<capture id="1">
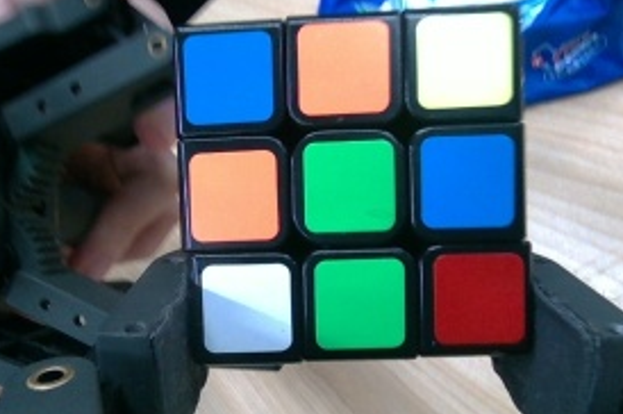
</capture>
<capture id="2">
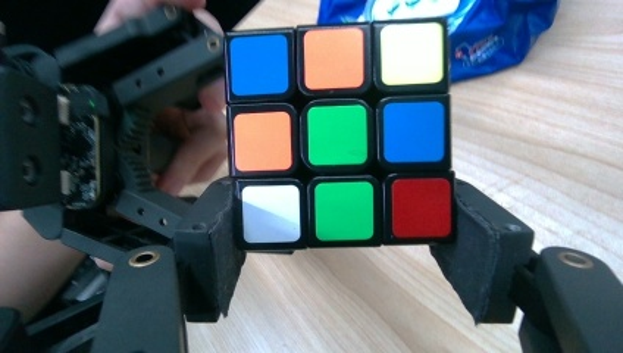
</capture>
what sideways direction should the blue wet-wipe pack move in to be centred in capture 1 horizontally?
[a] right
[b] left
b
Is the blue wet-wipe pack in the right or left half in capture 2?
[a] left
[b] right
b
